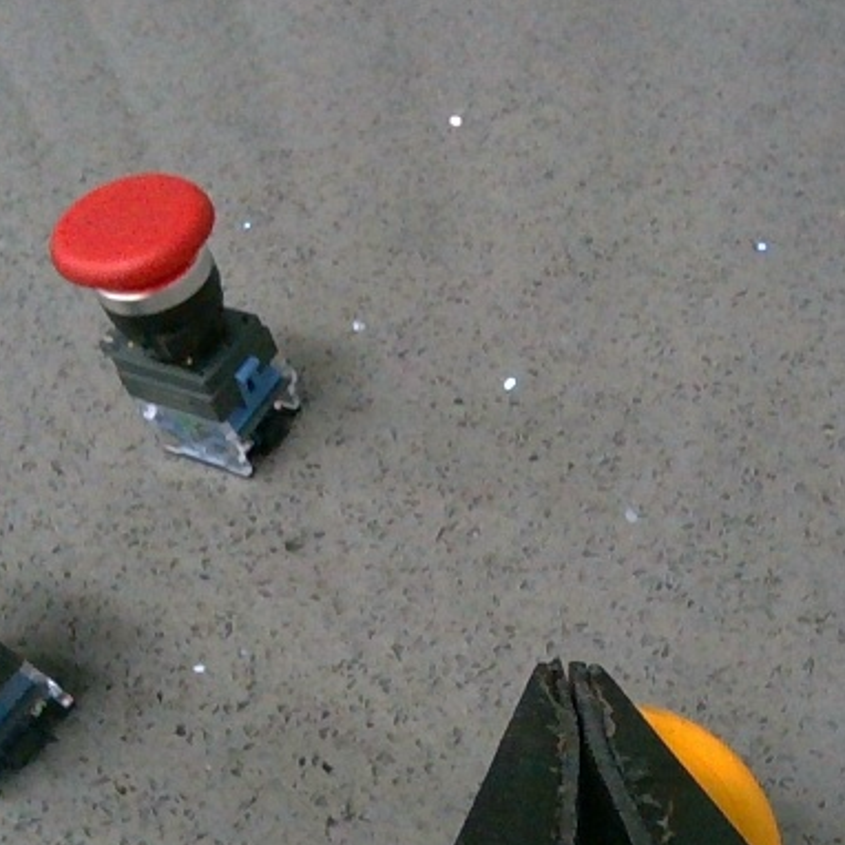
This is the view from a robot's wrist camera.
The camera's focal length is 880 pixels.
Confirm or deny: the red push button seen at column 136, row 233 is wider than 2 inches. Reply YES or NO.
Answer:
NO
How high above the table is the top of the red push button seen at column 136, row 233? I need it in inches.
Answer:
3.2 inches
